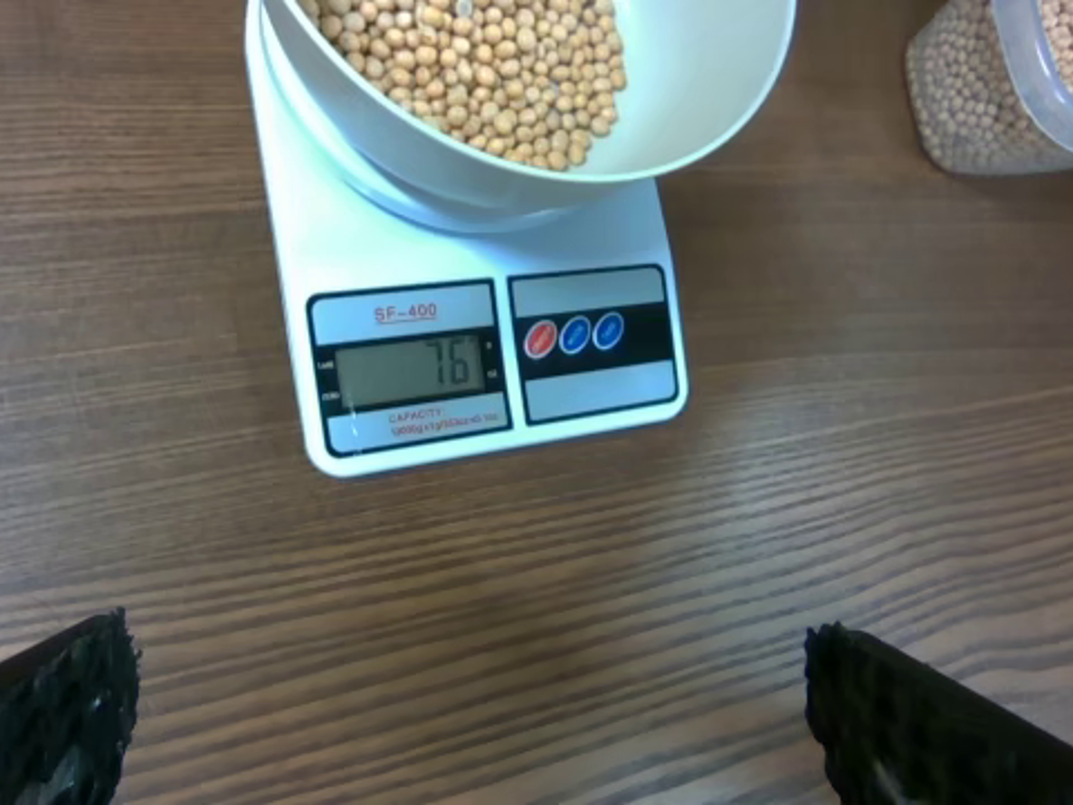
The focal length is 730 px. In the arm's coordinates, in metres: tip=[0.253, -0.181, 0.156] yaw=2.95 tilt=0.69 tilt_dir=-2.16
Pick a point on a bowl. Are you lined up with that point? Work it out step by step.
Bowl: pixel (703, 45)
Going straight down, the gripper lands at: (339, 579)
Error right in the image ≈ 0.107 m
Error up in the image ≈ 0.183 m
Image right, in the arm's axes = (cos(yaw), sin(yaw)) = (cos(2.95), sin(2.95)) = (-0.982, 0.190)
Image up, in the arm's axes = (-sin(yaw), cos(yaw)) = (-0.190, -0.982)
Move = error right × image right + error up × image up = 0.107 × (-0.982, 0.190) + 0.183 × (-0.190, -0.982) = (-0.140, -0.159) m
Target = tip + move = (0.253, -0.181) + (-0.140, -0.159) = (0.113, -0.340) m
Distance to move = √((-0.140)² + (-0.159)²) = 0.212 m
Lined up (within 0.02 m)? 0.212 ≥ 0.02, so no
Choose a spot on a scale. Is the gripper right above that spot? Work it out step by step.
Scale: pixel (483, 325)
Going straight down, the gripper lands at: (339, 579)
Error right in the image ≈ 0.045 m
Error up in the image ≈ 0.091 m
Image right, in the arm's axes = (cos(yaw), sin(yaw)) = (cos(2.95), sin(2.95)) = (-0.982, 0.190)
Image up, in the arm's axes = (-sin(yaw), cos(yaw)) = (-0.190, -0.982)
Move = error right × image right + error up × image up = 0.045 × (-0.982, 0.190) + 0.091 × (-0.190, -0.982) = (-0.061, -0.081) m
Target = tip + move = (0.253, -0.181) + (-0.061, -0.081) = (0.192, -0.262) m
Distance to move = √((-0.061)² + (-0.081)²) = 0.101 m
Lined up (within 0.02 m)? 0.101 ≥ 0.02, so no
